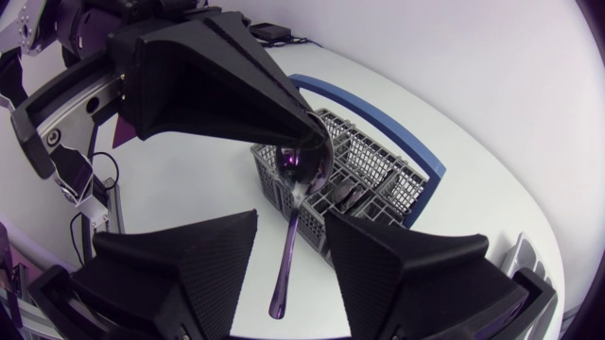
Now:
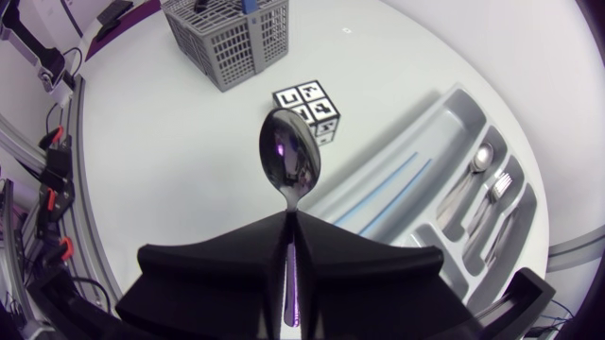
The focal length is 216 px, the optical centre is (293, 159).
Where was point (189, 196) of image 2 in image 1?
out of view
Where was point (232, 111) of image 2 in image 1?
hidden
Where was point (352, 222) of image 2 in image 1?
out of view
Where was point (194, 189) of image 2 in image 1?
out of view
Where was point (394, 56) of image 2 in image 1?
[474, 204]
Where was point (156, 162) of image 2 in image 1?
out of view
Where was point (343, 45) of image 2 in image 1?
[439, 202]
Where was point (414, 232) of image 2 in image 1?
out of view
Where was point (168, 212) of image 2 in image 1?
out of view
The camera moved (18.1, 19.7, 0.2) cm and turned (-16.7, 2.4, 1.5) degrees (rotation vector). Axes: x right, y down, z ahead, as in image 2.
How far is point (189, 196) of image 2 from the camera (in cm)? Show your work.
In image 1: out of view, so can't triangulate
Estimated depth: about 25.3 cm
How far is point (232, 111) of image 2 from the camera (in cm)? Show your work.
In image 1: hidden, so can't triangulate
Estimated depth: about 30.6 cm
